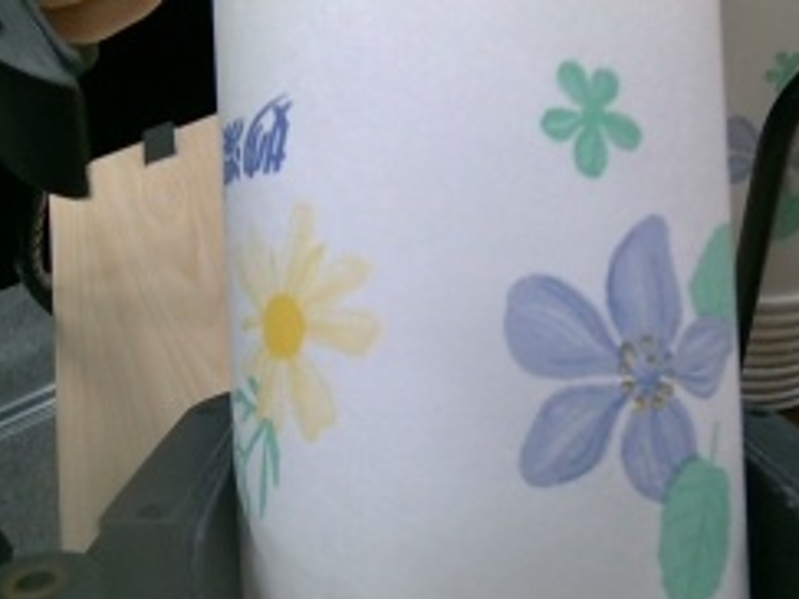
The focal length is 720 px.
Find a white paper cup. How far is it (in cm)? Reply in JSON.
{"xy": [484, 386], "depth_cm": 5.2}
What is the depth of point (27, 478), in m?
1.187
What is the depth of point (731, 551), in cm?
6.0
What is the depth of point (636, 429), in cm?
5.4
